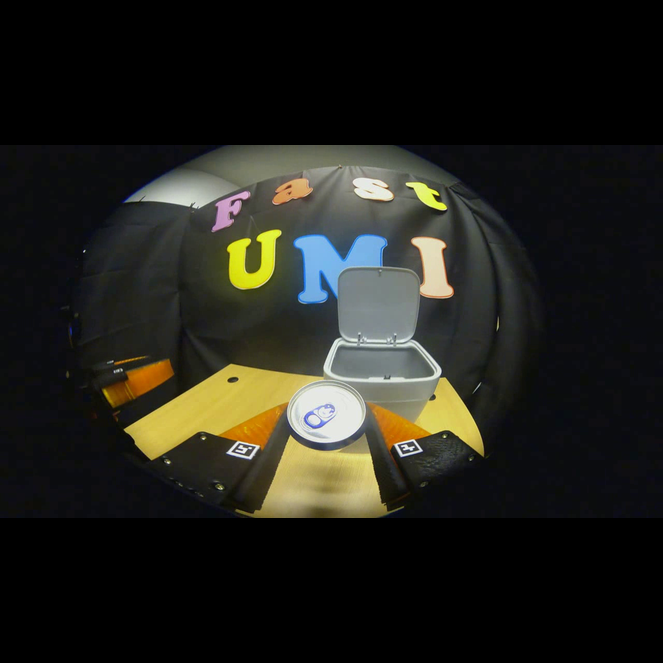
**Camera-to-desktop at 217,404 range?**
45.2 cm

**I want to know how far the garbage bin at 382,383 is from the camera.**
21.1 cm

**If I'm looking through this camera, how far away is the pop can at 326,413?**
12.1 cm

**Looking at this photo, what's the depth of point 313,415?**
12.0 cm

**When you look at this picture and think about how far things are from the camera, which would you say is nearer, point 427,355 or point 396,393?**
point 396,393

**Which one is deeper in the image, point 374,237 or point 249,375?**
point 249,375

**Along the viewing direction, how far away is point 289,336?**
65.7 cm

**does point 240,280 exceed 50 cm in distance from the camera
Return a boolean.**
true

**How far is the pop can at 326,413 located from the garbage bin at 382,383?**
11.8 cm

